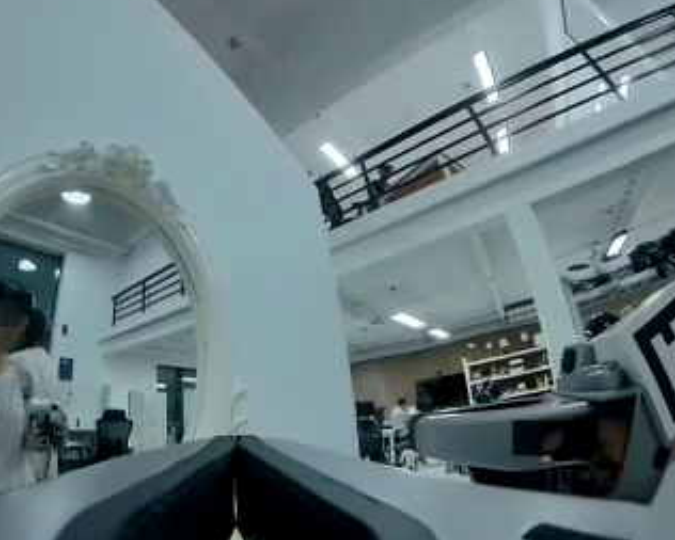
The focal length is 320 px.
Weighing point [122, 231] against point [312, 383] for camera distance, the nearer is point [122, 231].
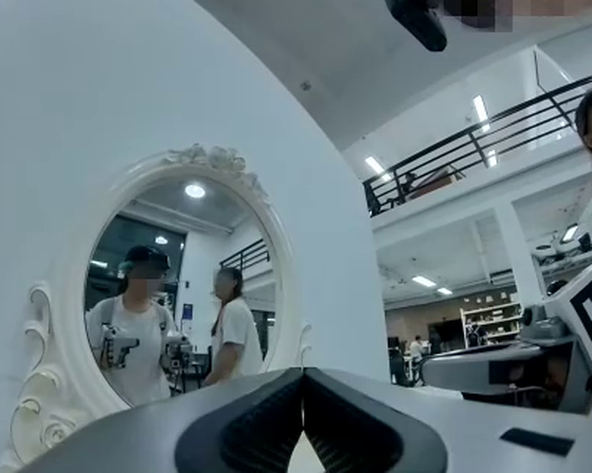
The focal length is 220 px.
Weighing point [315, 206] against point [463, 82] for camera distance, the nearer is point [315, 206].
